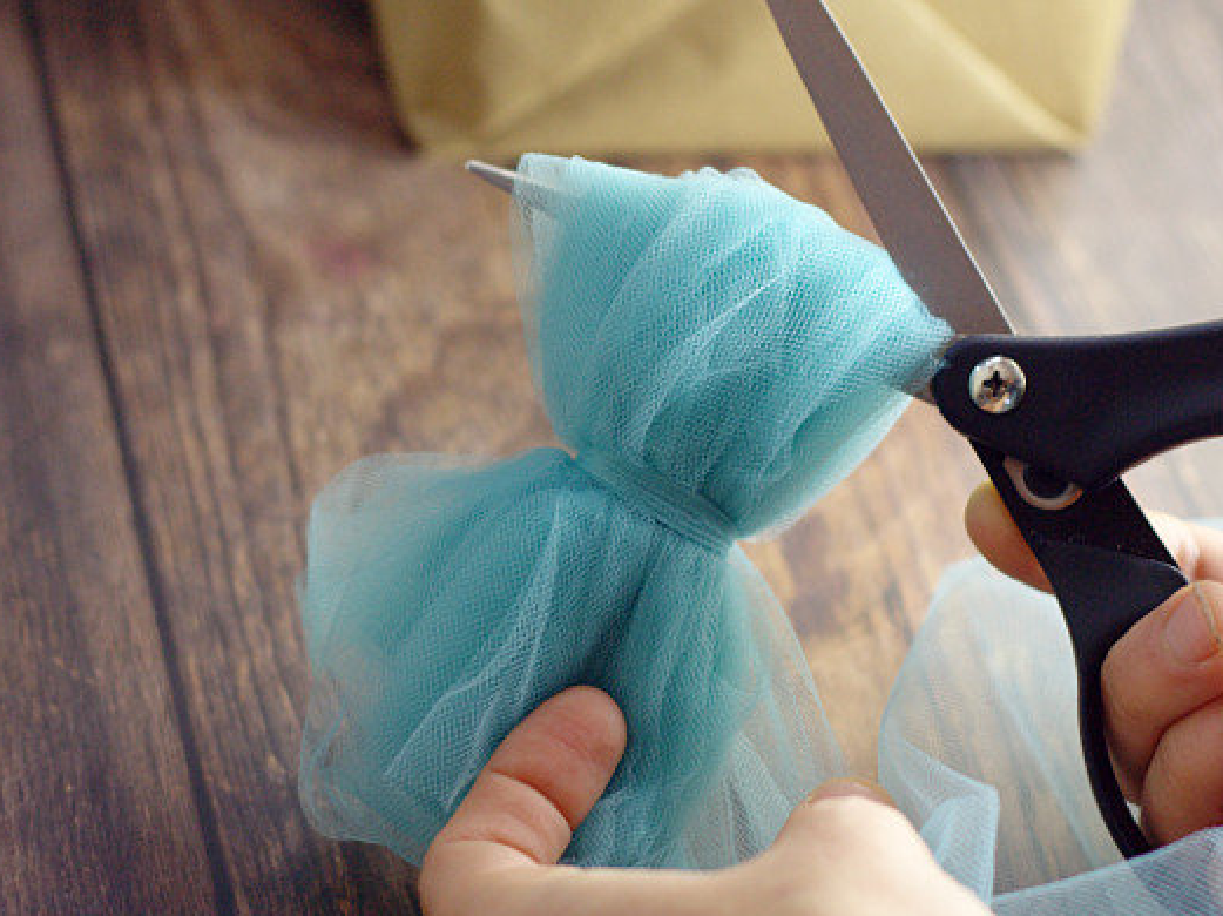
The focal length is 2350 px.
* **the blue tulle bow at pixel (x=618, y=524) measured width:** 9.2 centimetres
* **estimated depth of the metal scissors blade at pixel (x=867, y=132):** 40.0 centimetres
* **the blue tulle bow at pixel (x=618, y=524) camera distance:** 38.9 centimetres
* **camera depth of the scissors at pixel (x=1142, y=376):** 38.0 centimetres
